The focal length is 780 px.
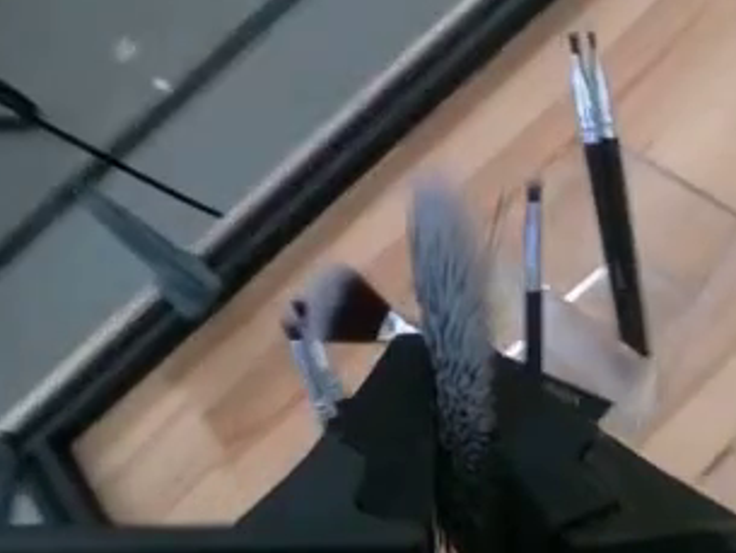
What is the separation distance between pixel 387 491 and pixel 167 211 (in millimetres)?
1542

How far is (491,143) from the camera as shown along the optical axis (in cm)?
37.6

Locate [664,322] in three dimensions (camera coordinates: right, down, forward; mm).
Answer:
(121, 18, 319)

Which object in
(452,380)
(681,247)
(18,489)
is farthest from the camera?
(18,489)

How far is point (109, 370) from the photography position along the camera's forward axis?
14.89 inches

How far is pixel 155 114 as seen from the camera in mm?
1659

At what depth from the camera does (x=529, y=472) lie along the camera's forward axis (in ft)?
0.223

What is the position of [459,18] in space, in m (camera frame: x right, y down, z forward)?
(0.047, -0.132, 0.393)

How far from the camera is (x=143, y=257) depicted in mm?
372

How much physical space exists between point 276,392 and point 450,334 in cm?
27.5

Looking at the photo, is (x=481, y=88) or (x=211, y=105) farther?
(x=211, y=105)

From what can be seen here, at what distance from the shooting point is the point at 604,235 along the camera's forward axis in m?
0.276

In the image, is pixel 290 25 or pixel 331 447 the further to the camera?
pixel 290 25

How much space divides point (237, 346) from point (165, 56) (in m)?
1.490

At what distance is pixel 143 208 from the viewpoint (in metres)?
1.570

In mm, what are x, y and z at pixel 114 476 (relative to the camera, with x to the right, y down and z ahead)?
(-119, 94, 371)

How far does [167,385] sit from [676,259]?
0.240 m

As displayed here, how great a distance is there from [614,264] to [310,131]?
128.1 cm

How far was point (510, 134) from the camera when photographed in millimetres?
375

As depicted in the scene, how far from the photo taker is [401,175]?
0.384m

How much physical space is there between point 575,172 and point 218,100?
136.6cm

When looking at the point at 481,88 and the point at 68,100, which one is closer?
the point at 481,88

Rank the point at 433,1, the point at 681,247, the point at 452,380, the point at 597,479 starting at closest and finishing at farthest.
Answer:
the point at 597,479
the point at 452,380
the point at 681,247
the point at 433,1
